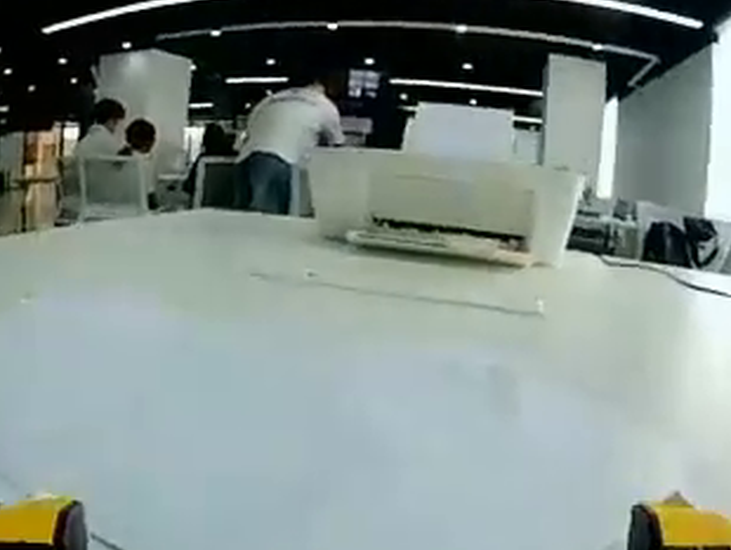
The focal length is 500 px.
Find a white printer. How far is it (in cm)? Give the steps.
Pixel: (503, 213)
Edges: (311, 188), (571, 221)
Apparent span = sqrt((571 - 311)^2 + (221 - 188)^2) = 262 px
Actual span ≈ 40.6 cm
Distance = focal length * actual span / apparent span = 500 * 40.6 / 262 = 77.5 cm
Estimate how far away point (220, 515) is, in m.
0.145
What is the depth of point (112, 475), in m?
0.155
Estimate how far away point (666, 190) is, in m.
4.590
